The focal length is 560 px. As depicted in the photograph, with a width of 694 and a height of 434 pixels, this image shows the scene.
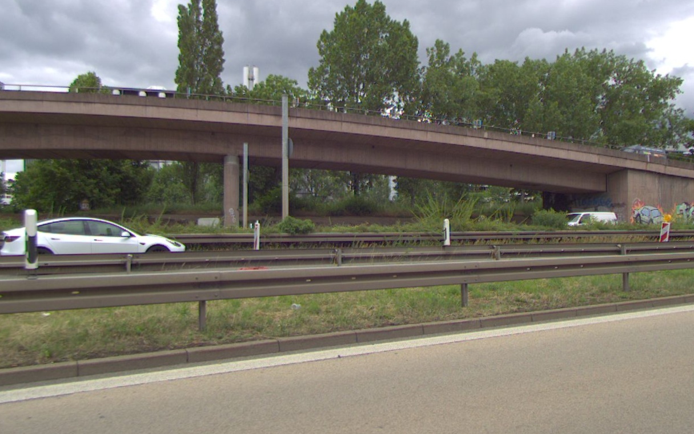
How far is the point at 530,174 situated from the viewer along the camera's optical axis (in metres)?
44.1

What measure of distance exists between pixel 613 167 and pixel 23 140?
43.5m

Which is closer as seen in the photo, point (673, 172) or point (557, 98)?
point (673, 172)

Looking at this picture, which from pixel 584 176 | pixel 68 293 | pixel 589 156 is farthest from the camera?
pixel 584 176

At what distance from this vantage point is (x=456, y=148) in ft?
135

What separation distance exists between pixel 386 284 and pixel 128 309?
10.8 feet

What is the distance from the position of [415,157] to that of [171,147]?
55.0 ft

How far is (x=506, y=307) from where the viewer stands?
8.25 metres

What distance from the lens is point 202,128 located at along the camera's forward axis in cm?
3625

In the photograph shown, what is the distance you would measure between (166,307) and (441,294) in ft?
14.9

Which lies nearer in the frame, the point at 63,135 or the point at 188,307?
the point at 188,307

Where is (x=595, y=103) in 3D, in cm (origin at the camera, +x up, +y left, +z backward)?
(1297, -2946, -6732)

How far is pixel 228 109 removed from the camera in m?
34.1

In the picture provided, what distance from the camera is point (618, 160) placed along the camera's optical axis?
4461cm

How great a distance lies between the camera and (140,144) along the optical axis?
35684mm

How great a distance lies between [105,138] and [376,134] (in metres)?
17.6

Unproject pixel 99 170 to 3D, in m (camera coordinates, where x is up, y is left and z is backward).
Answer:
(3.85, 21.39, -48.09)

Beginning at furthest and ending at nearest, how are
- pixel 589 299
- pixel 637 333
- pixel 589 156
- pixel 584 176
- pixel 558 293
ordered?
pixel 584 176, pixel 589 156, pixel 558 293, pixel 589 299, pixel 637 333

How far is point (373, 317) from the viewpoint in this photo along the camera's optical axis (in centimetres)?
724

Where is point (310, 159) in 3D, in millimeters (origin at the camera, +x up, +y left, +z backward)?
(3848, 2593, -39292)

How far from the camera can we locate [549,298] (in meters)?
9.17

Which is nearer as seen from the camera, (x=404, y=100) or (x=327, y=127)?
(x=327, y=127)

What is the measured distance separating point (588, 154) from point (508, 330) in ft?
131
